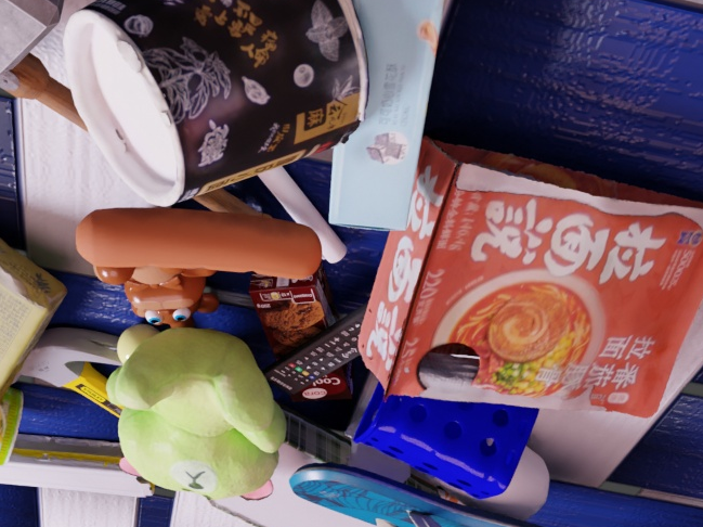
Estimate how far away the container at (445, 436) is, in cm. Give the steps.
Endpoints: (370, 397), (520, 459)
True span ≈ 12.8 cm
Apparent span = √((520 − 370)² + (459 − 397)²) = 162 px
Focal length ≈ 990 px
Depth = focal length × true span / apparent span = 990 × 12.8 / 162 = 78.2 cm
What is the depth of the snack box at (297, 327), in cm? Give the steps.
Endpoints: (284, 278), (314, 400)
True span ≈ 10.0 cm
Apparent span = √((314 − 284)² + (400 − 278)²) = 126 px
Depth = focal length × true span / apparent span = 990 × 10.0 / 126 = 78.6 cm
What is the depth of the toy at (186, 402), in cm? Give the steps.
Endpoints: (118, 421), (285, 421)
True span ≈ 13.4 cm
Apparent span = 285 − 118 = 167 px
Depth = focal length × true span / apparent span = 990 × 13.4 / 167 = 79.4 cm
